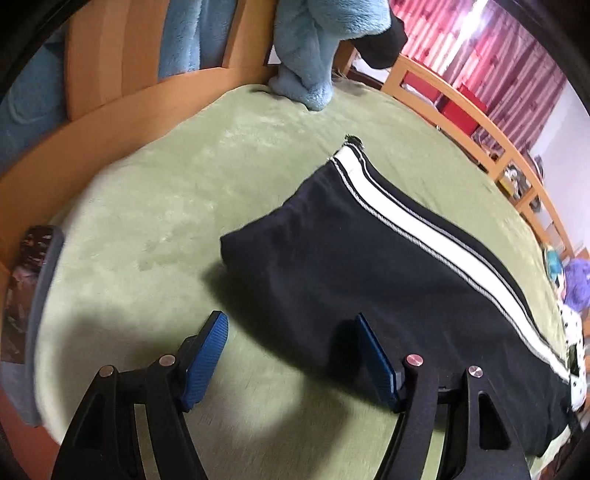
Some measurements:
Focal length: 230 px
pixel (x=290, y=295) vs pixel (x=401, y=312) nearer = pixel (x=290, y=295)
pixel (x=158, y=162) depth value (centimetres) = 17.6
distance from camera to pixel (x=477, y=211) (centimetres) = 42.9
